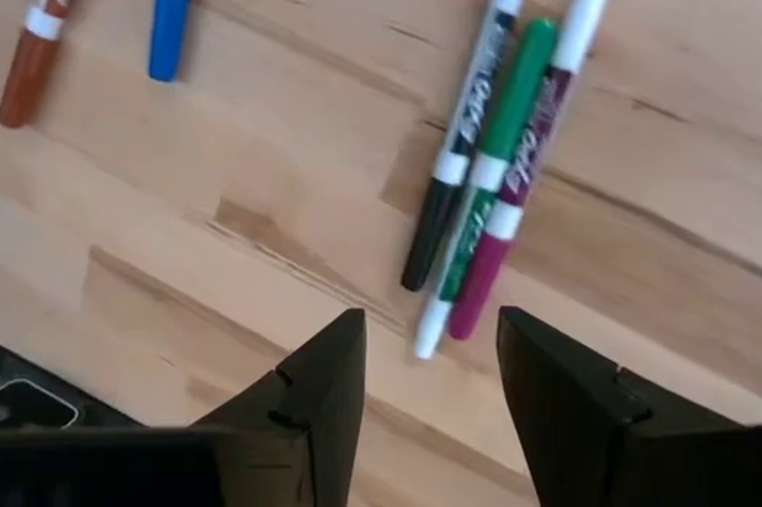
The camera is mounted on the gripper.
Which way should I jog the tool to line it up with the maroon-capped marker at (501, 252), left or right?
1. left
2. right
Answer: 2
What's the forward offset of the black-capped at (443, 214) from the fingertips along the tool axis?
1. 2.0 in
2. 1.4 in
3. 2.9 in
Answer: 3
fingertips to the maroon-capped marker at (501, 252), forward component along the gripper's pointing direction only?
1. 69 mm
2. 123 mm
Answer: 1
